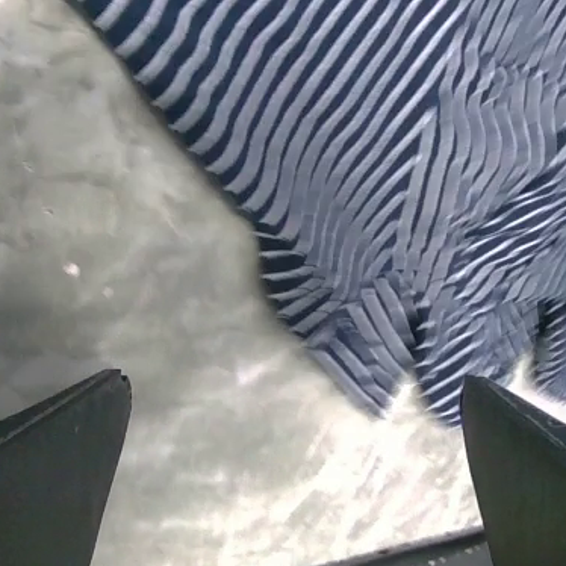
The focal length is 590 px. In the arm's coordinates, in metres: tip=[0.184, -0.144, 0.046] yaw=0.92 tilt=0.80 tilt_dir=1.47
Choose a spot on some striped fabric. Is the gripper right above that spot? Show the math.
Striped fabric: pixel (448, 136)
Where the gripper would land: (212, 327)
Gap right in the image ≈ 0.085 m
Gap up in the image ≈ 0.046 m
Image right, in the arm's axes = (cos(yaw), sin(yaw)) = (cos(0.92), sin(0.92)) = (0.606, 0.796)
Image up, in the arm's axes = (-sin(yaw), cos(yaw)) = (-0.796, 0.606)
Move = gap right × image right + gap up × image up = 0.085 × (0.606, 0.796) + 0.046 × (-0.796, 0.606) = (0.015, 0.096) m
Goal = tip + move = (0.184, -0.144) + (0.015, 0.096) = (0.199, -0.048) m
Length of the move = √(0.015² + 0.096²) = 0.097 m
Lined up (within 0.02 m)? 0.097 ≥ 0.02, so no
